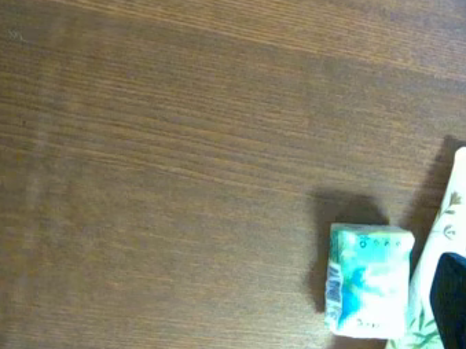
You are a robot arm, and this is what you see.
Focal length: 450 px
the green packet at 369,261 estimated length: 7.6 cm
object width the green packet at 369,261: 5.2 cm
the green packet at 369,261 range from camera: 29.9 cm
